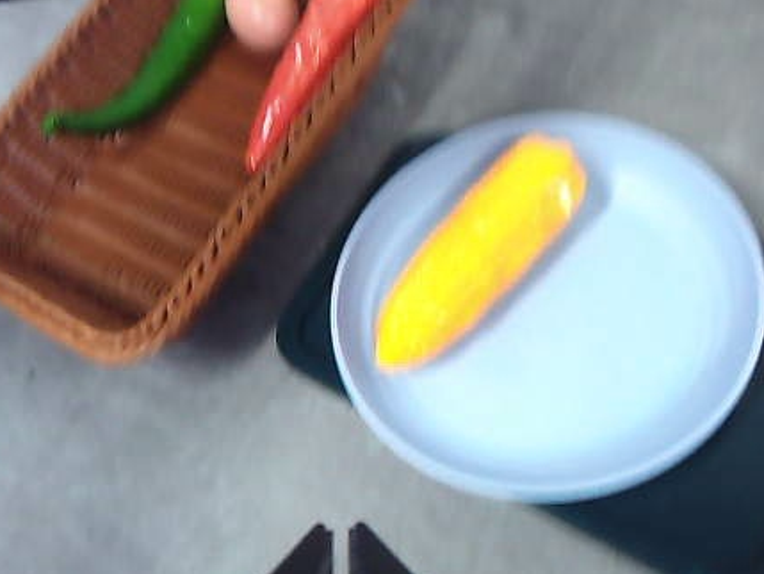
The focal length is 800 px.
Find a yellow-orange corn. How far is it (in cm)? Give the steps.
Pixel: (513, 213)
Edge pixels: (380, 366), (570, 146)
Apparent span = sqrt((570 - 380)**2 + (366 - 146)**2) = 291 px
Actual span ~ 14.0 cm
Depth = focal length * actual span / apparent span = 800 * 14.0 / 291 = 38.5 cm
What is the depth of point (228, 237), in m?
0.398
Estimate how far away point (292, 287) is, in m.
0.455
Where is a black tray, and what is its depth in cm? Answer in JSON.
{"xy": [723, 524], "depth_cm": 34.7}
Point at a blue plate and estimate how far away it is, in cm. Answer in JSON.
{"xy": [613, 360], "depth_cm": 38.4}
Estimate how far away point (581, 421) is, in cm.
37.6
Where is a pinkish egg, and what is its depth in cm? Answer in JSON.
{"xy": [260, 0], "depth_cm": 48.7}
